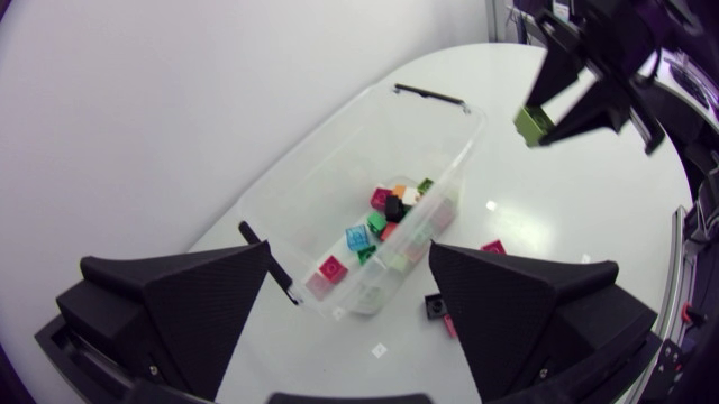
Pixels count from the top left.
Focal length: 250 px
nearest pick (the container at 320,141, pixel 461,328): pixel 461,328
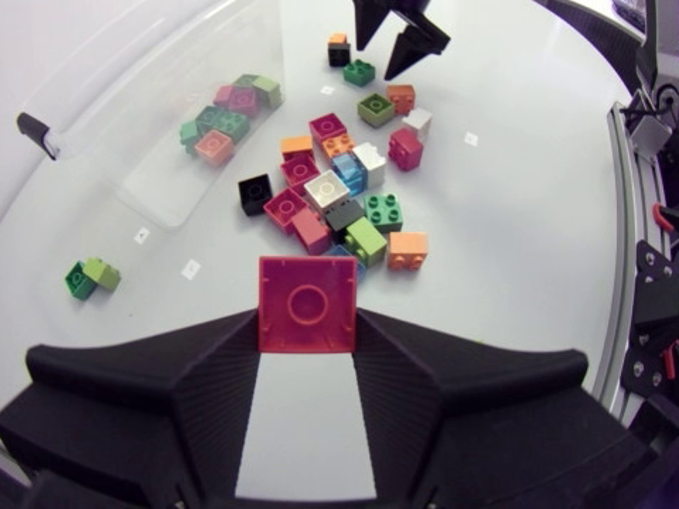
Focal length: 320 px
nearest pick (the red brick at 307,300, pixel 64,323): red brick at 307,300
